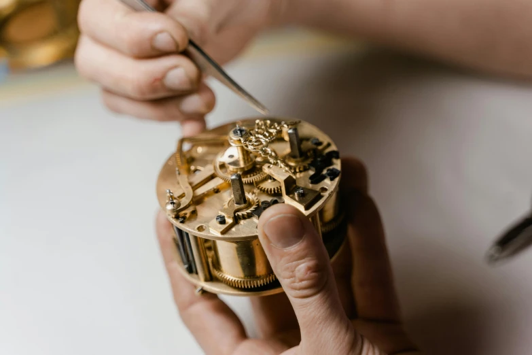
Operator: How far back from the lens is the brass gear located at column 244, row 280?
(A) 176 millimeters (B) 350 millimeters
Robot: (B) 350 millimeters
